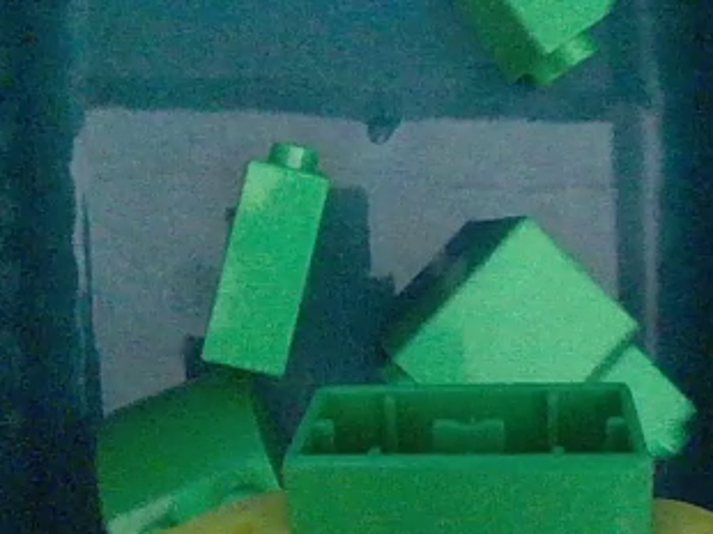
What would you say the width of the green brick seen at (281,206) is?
1.5 centimeters
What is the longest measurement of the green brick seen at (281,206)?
4.2 centimeters
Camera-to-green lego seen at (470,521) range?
7.4 centimeters
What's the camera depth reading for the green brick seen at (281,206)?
16.6 centimeters
